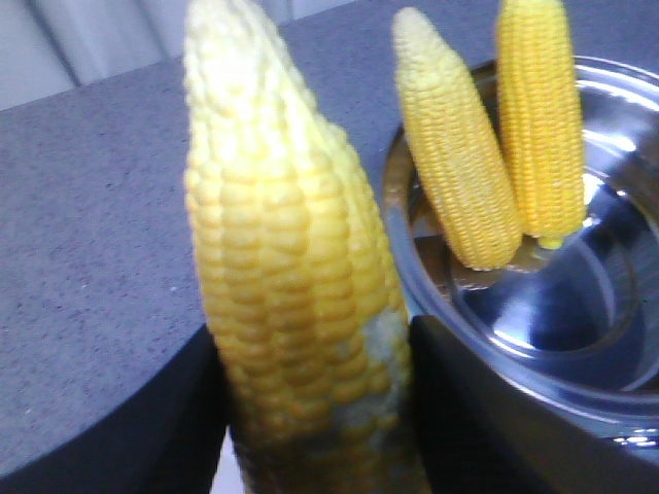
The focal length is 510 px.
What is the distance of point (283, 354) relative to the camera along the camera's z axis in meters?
0.095

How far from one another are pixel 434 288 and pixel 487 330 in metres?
0.103

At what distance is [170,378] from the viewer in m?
0.090

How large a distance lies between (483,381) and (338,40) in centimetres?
52.5

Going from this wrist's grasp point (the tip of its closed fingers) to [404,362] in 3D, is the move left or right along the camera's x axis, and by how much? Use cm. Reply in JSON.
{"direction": "right", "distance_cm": 1.8}

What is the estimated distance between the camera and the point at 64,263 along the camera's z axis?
1.439ft

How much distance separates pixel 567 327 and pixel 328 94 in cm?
31.1

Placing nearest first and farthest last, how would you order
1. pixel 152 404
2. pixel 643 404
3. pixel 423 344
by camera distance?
1. pixel 152 404
2. pixel 423 344
3. pixel 643 404

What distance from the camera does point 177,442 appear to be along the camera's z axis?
0.077 metres

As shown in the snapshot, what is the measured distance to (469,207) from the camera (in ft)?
0.993

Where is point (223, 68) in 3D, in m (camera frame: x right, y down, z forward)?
(-0.017, -0.028, 0.093)

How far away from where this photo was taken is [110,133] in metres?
0.507

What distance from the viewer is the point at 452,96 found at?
268mm

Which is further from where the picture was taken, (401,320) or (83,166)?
(83,166)

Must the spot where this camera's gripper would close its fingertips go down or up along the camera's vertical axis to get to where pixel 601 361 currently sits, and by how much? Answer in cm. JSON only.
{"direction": "down", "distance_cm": 5.7}

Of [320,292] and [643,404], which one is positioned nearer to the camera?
[320,292]

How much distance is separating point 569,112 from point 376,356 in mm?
269

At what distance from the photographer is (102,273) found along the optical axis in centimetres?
43.3

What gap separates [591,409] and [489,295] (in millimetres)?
122

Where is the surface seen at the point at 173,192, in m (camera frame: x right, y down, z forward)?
(-0.132, -0.030, 0.470)

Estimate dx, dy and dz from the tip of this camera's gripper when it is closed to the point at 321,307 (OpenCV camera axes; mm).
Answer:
(0, -15, -26)

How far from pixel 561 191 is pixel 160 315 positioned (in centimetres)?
30.6

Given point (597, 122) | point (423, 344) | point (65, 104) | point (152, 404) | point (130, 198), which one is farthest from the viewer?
point (65, 104)

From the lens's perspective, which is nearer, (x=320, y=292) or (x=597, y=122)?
(x=320, y=292)

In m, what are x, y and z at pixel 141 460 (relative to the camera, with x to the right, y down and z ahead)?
(-0.022, 0.030, 0.066)

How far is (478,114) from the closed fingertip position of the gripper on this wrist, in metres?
0.202

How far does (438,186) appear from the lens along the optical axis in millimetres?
294
